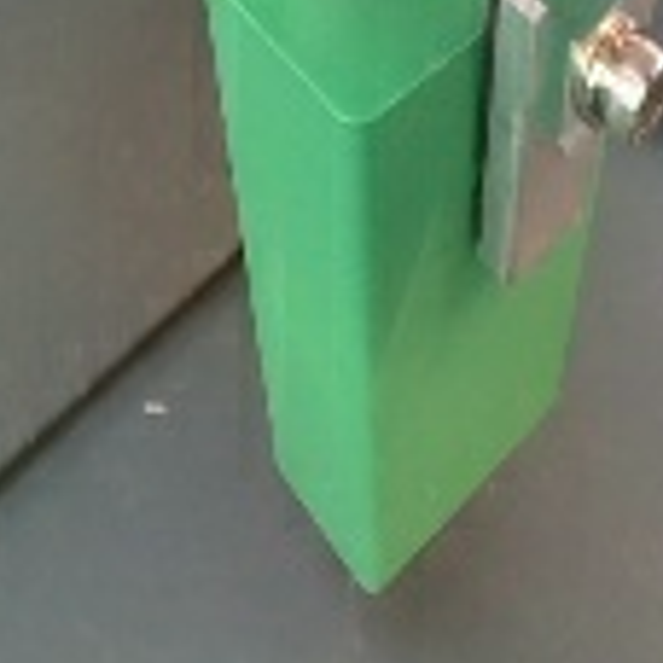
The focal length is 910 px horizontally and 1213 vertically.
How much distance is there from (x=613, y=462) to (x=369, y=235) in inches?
5.75

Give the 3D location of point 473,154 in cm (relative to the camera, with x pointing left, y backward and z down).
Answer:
(-2.2, -14.0, -2.1)

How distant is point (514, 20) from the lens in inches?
4.68

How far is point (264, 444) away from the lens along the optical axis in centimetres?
26.9

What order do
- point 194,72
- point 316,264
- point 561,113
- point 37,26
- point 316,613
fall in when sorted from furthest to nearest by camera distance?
point 194,72 → point 37,26 → point 316,613 → point 316,264 → point 561,113

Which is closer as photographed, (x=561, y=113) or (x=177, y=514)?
(x=561, y=113)

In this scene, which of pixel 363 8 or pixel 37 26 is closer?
pixel 363 8

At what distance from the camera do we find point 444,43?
0.127 metres

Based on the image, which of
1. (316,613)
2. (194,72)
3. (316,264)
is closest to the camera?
(316,264)

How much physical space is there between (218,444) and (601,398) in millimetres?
114

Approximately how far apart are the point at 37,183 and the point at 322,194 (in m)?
0.158

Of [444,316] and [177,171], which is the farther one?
[177,171]

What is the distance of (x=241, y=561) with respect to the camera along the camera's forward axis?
9.93 inches

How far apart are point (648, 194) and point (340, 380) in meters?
0.178

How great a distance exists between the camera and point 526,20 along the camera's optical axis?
0.384ft

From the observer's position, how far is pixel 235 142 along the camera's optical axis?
0.509ft

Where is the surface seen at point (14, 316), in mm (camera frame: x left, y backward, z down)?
(90, -267, -3)

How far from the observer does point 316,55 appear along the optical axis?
5.04 inches

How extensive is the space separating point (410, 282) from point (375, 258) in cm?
1.1

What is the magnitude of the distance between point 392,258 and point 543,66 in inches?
1.30

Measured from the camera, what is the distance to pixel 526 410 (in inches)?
8.11

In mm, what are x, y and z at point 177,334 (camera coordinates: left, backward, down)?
(48, -293, 1)

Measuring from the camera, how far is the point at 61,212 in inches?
10.72
